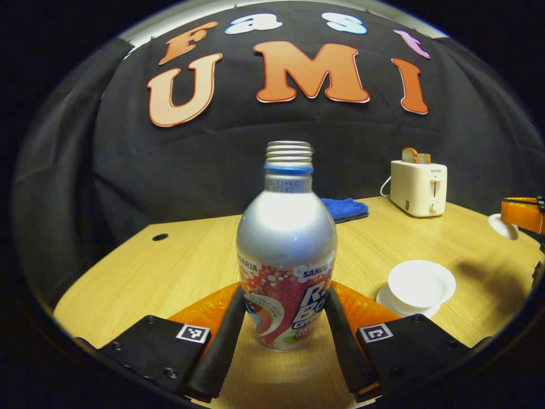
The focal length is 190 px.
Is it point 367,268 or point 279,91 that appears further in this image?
point 279,91

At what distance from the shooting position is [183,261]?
1.056 ft

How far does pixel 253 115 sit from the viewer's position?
0.48m

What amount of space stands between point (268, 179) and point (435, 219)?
532 millimetres

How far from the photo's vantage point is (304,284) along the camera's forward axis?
0.09 m

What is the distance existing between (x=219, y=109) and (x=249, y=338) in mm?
601

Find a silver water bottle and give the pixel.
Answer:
(286,226)

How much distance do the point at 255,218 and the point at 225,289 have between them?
76 millimetres

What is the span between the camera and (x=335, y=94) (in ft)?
1.45

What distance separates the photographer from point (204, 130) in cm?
48.9

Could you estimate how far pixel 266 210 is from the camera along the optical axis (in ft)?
0.29

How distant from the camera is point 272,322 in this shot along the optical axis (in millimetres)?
97

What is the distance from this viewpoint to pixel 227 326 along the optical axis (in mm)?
76

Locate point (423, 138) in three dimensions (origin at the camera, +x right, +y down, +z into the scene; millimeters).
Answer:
(585, -298, 481)

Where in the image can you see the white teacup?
[422, 282]

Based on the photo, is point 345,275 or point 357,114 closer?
point 345,275

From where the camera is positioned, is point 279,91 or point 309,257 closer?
point 309,257

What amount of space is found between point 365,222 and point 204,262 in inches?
15.26

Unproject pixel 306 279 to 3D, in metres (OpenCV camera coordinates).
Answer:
(0.017, 0.044, 0.085)
